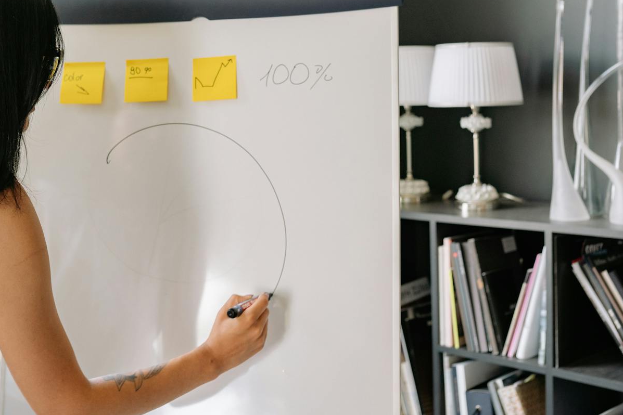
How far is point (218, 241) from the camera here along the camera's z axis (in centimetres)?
134

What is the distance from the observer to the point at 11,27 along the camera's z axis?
3.37ft

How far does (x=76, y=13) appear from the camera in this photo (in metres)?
1.43

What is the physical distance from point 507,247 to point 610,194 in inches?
11.3

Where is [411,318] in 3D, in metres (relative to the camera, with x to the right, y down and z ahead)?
(0.28, 0.31, 2.14)

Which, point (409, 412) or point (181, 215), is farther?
point (409, 412)

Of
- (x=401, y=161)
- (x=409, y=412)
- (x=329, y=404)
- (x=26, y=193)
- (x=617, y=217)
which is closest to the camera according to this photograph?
(x=26, y=193)

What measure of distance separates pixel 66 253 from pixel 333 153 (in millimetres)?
551

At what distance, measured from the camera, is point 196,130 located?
4.43 feet

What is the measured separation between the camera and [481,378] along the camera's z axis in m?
1.96

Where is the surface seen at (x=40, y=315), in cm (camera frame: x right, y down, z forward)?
(-36, 14, 102)

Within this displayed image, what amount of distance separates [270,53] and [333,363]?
0.54 m

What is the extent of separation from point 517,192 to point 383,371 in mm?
1092

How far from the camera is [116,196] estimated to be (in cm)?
140

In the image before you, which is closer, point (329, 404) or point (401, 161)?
point (329, 404)

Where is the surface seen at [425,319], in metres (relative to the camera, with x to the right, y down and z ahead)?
(0.32, 0.31, 2.17)

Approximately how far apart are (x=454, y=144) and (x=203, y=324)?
4.05 feet

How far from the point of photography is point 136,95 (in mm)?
1378

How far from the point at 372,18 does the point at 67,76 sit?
1.98ft

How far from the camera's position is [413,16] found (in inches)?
94.9

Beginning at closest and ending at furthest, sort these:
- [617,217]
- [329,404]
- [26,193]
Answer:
[26,193] → [329,404] → [617,217]

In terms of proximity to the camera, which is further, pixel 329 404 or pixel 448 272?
pixel 448 272

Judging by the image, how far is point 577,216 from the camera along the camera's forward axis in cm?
177
